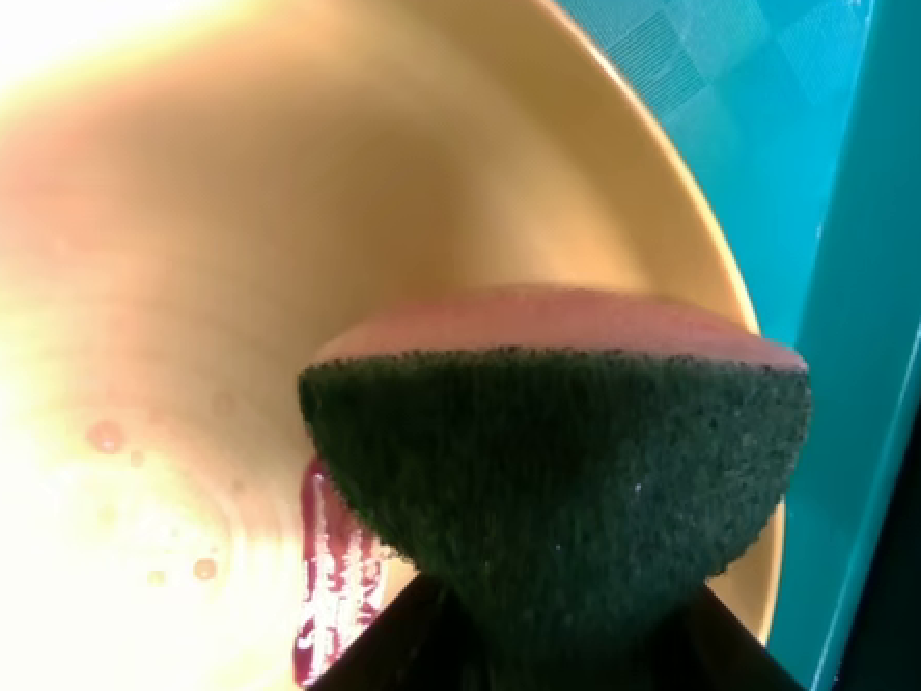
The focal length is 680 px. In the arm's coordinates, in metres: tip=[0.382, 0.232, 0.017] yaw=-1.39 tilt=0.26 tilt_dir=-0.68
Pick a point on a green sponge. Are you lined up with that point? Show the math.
Green sponge: pixel (559, 428)
Spot straight below the gripper: (554, 591)
Gap right in the image ≈ -0.003 m
Gap up in the image ≈ 0.032 m
Image right, in the arm's axes = (cos(yaw), sin(yaw)) = (cos(-1.39), sin(-1.39)) = (0.180, -0.984)
Image up, in the arm's axes = (-sin(yaw), cos(yaw)) = (0.984, 0.180)
Move = gap right × image right + gap up × image up = -0.003 × (0.180, -0.984) + 0.032 × (0.984, 0.180) = (0.031, 0.009) m
New position = tip + move = (0.382, 0.232) + (0.031, 0.009) = (0.413, 0.241) m
Length of the move = √(0.031² + 0.009²) = 0.032 m
Lined up (within 0.02 m)? 0.032 ≥ 0.02, so no
